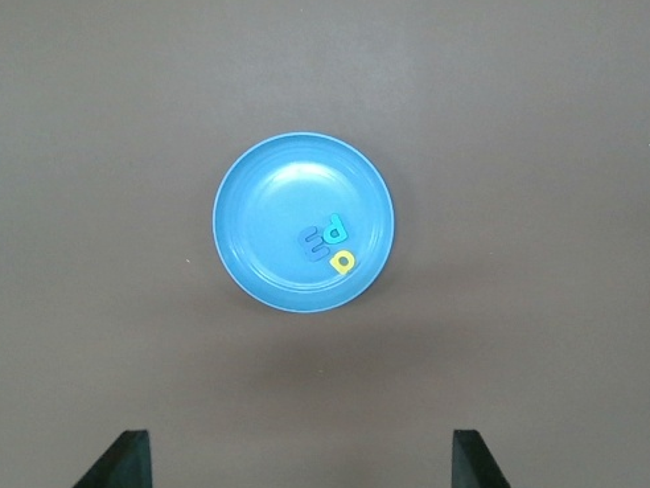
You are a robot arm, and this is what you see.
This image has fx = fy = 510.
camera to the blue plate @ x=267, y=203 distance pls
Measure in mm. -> 571
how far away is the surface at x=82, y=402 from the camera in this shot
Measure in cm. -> 62.0
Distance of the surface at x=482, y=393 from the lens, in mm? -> 607
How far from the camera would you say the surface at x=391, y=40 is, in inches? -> 21.6
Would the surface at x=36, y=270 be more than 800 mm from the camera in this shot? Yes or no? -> No
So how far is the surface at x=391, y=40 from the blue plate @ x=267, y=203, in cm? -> 22.1
